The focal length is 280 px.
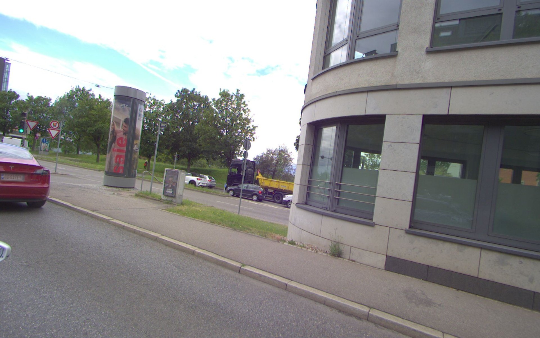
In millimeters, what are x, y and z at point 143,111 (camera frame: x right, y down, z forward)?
(-6587, -3241, 14273)

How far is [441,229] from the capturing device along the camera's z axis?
483cm

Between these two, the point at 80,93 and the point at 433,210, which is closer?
the point at 433,210

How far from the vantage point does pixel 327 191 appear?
250 inches

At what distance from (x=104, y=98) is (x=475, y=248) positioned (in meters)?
50.7

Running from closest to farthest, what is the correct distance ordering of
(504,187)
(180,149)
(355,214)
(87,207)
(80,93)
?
(504,187) < (355,214) < (87,207) < (180,149) < (80,93)

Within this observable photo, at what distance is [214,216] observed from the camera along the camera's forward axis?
8688mm

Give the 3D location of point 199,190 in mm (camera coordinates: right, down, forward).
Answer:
(-6516, 1199, 25356)

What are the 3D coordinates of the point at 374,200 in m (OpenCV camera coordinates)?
(2.03, 0.45, 5.46)

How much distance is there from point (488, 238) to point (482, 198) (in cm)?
62

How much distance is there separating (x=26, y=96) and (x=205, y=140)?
36.6m

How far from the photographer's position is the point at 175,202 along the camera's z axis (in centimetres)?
982

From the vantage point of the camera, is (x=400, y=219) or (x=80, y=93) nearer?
(x=400, y=219)

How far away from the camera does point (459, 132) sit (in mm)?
6514

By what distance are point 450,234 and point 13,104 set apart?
6976 centimetres

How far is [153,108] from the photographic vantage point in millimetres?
38228

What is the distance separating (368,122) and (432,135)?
273 centimetres

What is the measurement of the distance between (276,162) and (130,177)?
2752cm

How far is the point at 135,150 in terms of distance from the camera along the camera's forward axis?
46.1 feet

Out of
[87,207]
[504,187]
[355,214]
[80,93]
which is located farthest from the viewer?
[80,93]

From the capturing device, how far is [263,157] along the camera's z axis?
4023 cm

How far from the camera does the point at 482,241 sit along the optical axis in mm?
4562
